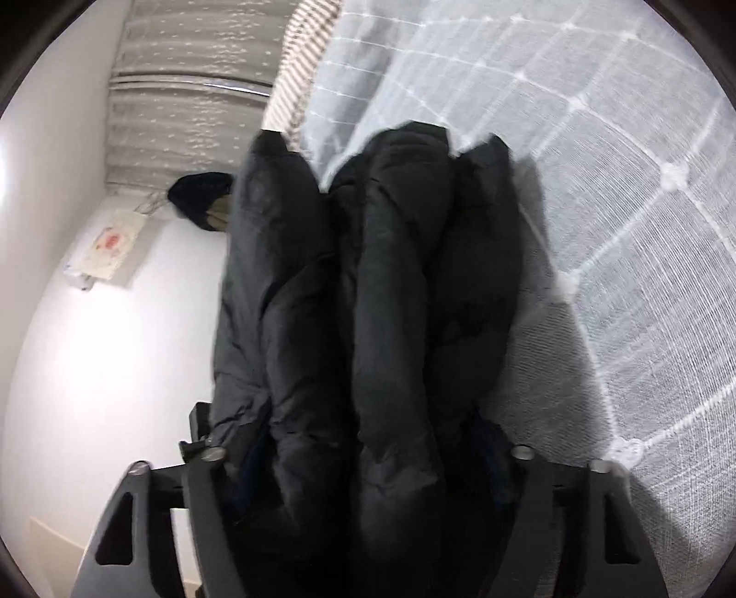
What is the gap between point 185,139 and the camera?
1.61 metres

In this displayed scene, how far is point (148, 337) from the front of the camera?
156.3cm

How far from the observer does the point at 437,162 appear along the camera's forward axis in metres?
0.10

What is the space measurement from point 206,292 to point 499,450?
2305 millimetres

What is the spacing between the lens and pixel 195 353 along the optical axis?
66.81 inches

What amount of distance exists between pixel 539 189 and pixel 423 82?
0.24 meters

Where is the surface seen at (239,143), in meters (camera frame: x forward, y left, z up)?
(1.766, 1.068, 1.458)

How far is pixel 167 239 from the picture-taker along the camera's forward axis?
6.408 feet

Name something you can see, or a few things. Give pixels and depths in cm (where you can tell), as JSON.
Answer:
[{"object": "jacket", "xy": [391, 276], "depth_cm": 8.0}, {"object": "curtain", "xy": [184, 69]}, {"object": "striped blanket", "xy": [299, 55]}]

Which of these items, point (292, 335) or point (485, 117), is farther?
point (485, 117)

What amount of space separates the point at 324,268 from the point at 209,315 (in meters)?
2.14

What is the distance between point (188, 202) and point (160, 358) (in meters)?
1.39

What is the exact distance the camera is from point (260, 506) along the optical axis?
2.48 inches

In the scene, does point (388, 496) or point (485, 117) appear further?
point (485, 117)

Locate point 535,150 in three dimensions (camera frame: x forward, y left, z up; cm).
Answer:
(9.4, -7.4, 7.8)

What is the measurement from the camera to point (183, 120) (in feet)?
4.80

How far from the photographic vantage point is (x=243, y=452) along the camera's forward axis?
0.07 m

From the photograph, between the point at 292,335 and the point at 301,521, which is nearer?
the point at 301,521
